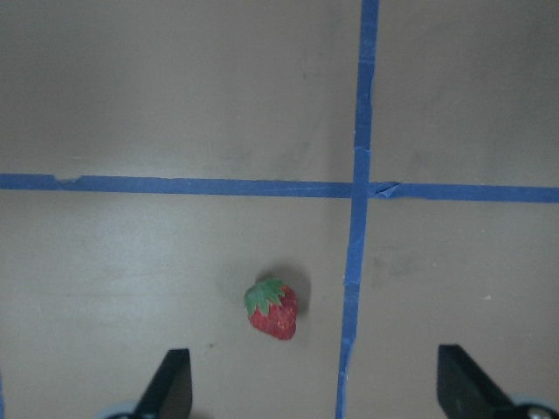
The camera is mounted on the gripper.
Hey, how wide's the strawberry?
Approximately 31 millimeters.
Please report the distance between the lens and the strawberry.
Somewhere near 239 millimeters.
